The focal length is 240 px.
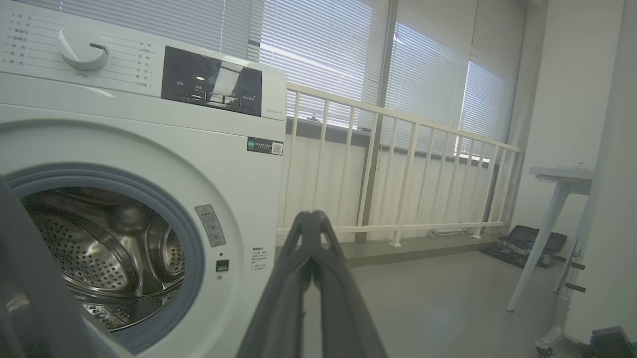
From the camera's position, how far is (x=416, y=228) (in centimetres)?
164.5

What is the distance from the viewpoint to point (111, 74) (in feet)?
1.053

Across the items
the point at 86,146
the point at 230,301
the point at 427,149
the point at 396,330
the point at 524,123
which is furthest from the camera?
the point at 524,123

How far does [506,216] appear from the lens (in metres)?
2.036

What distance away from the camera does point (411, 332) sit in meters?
0.971

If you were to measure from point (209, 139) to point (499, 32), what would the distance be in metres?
2.642

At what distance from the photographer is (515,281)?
143.5cm

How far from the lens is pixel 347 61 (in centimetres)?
149.8

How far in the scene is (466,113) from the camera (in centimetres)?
194.2

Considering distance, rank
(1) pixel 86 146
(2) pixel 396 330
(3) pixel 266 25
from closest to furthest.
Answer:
1. (1) pixel 86 146
2. (2) pixel 396 330
3. (3) pixel 266 25

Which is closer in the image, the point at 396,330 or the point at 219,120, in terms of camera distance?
the point at 219,120

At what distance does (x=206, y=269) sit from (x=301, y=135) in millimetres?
989

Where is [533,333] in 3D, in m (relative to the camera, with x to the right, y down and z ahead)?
(0.911, 0.668, 0.987)

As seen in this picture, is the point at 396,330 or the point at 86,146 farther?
the point at 396,330

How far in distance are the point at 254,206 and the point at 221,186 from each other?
0.222ft

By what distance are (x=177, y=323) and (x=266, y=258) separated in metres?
0.184

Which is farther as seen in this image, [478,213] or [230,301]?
[478,213]

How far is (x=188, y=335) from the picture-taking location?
42.8 centimetres

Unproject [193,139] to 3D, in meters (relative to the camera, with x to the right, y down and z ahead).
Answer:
(-0.194, -0.055, 0.379)

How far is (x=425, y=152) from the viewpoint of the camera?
5.294ft

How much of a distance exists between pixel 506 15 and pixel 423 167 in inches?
66.45

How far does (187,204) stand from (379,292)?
113.7 centimetres

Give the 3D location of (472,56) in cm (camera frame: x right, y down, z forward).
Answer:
(123.2, -95.6, 190.9)
